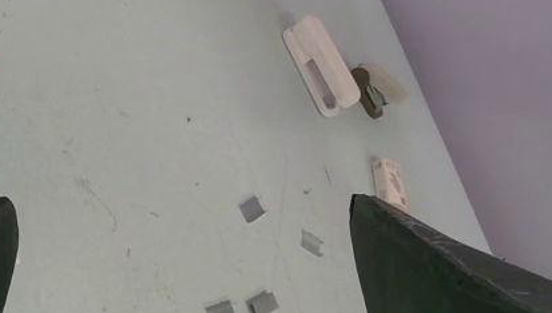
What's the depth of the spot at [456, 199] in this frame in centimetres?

79.2 cm.

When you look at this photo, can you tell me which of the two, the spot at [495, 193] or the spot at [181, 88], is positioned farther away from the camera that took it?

The spot at [495, 193].

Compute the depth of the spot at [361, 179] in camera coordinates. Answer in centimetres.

62.7 cm.

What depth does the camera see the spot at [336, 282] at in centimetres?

51.9 cm.

